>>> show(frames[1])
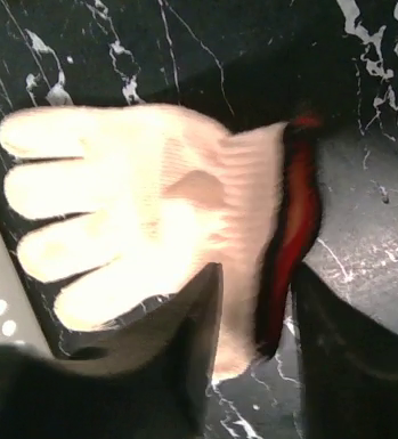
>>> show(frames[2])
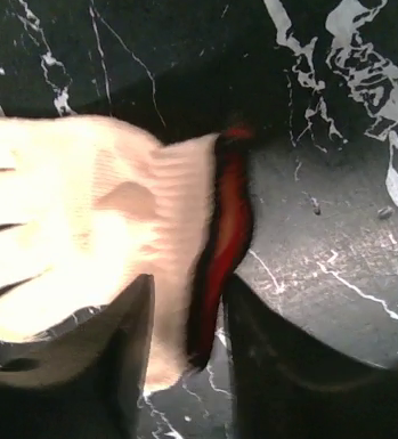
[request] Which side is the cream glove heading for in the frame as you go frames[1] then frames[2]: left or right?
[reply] Left.
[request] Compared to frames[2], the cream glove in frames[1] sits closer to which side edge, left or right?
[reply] Right.
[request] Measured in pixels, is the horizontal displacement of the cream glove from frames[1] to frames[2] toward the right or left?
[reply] Left.
